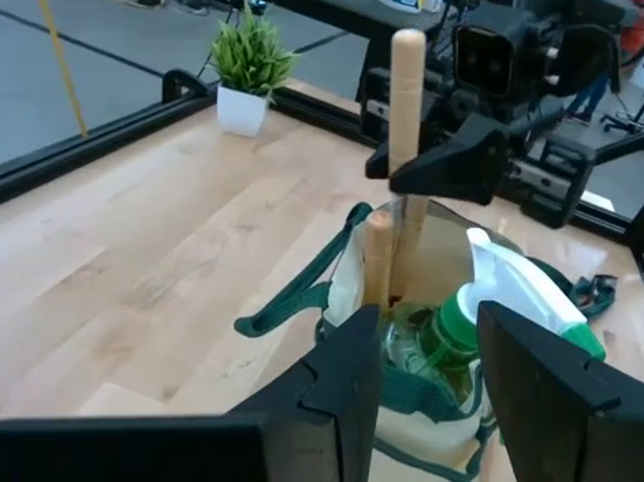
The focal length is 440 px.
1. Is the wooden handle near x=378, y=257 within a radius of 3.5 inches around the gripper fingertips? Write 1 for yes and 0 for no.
0
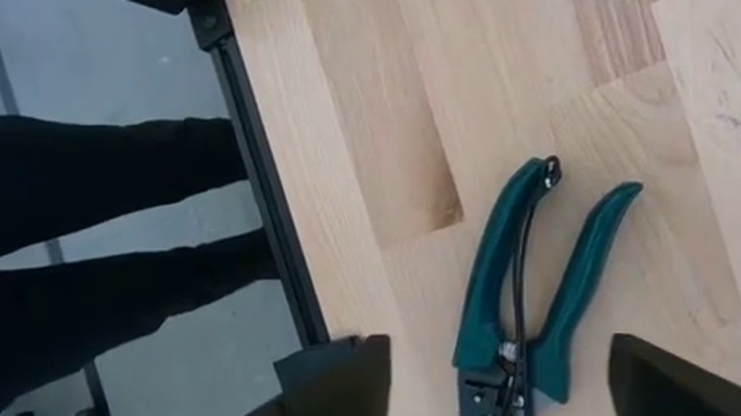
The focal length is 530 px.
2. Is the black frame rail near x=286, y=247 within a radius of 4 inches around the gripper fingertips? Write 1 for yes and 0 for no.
0
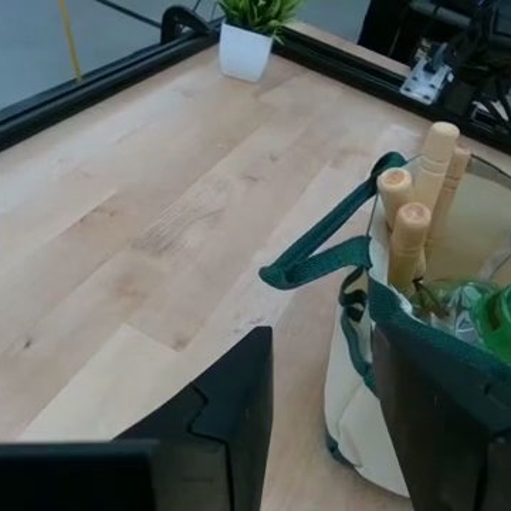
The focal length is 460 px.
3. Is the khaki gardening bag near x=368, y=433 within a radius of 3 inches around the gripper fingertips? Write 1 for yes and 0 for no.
0
